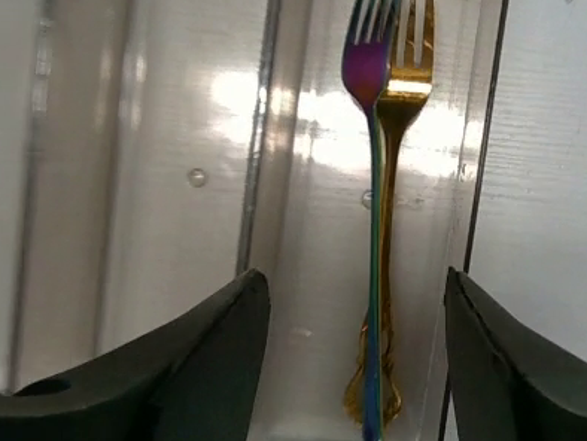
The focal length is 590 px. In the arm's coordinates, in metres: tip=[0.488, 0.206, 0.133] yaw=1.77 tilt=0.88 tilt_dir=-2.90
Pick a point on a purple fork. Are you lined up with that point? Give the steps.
Purple fork: pixel (377, 225)
Where the gripper would land if lowered vertically: (376, 257)
Offset right in the picture ≈ 0.001 m
Offset up in the picture ≈ 0.014 m
Picture right, in the arm's axes = (cos(yaw), sin(yaw)) = (cos(1.77), sin(1.77)) = (-0.198, 0.980)
Picture up, in the arm's axes = (-sin(yaw), cos(yaw)) = (-0.980, -0.198)
Move = offset right · picture right + offset up · picture up = 0.001 · (-0.198, 0.980) + 0.014 · (-0.980, -0.198) = (-0.014, -0.002) m
New position = tip + move = (0.488, 0.206) + (-0.014, -0.002) = (0.474, 0.204) m
Distance to move = √((-0.014)² + (-0.002)²) = 0.014 m
Lined up (within 0.02 m)? 0.014 < 0.02, so yes
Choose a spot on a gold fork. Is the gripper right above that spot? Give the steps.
Gold fork: pixel (405, 122)
Where the gripper would land if lowered vertically: (376, 257)
Offset right in the picture ≈ 0.012 m
Offset up in the picture ≈ 0.057 m
Picture right, in the arm's axes = (cos(yaw), sin(yaw)) = (cos(1.77), sin(1.77)) = (-0.198, 0.980)
Picture up, in the arm's axes = (-sin(yaw), cos(yaw)) = (-0.980, -0.198)
Move = offset right · picture right + offset up · picture up = 0.012 · (-0.198, 0.980) + 0.057 · (-0.980, -0.198) = (-0.058, 0.000) m
New position = tip + move = (0.488, 0.206) + (-0.058, 0.000) = (0.430, 0.206) m
Distance to move = √((-0.058)² + 0.000²) = 0.058 m
Lined up (within 0.02 m)? 0.058 ≥ 0.02, so no
